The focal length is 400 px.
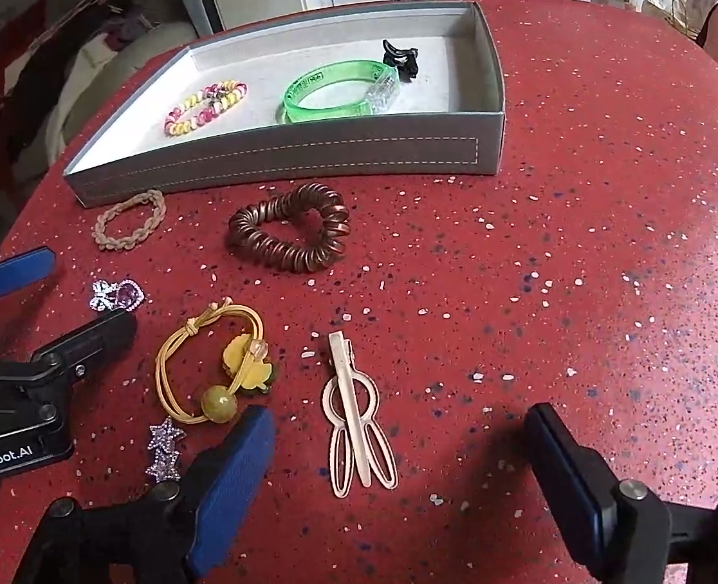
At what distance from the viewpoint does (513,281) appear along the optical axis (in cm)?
14.7

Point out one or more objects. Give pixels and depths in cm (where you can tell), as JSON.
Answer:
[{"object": "yellow hair tie", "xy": [214, 370]}, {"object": "beige hair clip", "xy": [357, 419], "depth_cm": 12.6}, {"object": "red speckled table", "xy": [632, 286], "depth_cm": 13.4}]

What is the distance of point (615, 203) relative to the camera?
16.0 cm

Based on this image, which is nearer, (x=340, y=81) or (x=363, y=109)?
(x=363, y=109)

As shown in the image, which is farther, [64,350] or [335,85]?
[335,85]

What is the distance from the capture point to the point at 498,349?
0.13 meters

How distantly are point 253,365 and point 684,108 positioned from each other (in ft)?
1.10

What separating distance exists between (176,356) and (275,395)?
0.05 meters

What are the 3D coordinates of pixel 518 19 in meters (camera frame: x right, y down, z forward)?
(0.158, -0.289, 0.318)

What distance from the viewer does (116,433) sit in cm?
14.1

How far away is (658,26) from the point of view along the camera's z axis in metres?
0.31

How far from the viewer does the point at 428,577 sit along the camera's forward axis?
0.311ft

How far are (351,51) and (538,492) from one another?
34.1 cm

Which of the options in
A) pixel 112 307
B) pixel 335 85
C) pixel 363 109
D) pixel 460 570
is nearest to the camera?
pixel 460 570

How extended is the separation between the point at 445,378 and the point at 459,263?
50mm

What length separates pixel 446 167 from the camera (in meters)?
0.18

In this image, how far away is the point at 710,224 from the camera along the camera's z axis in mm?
142

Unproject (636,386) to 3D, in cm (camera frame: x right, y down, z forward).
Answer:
(9.8, 3.3, 11.2)
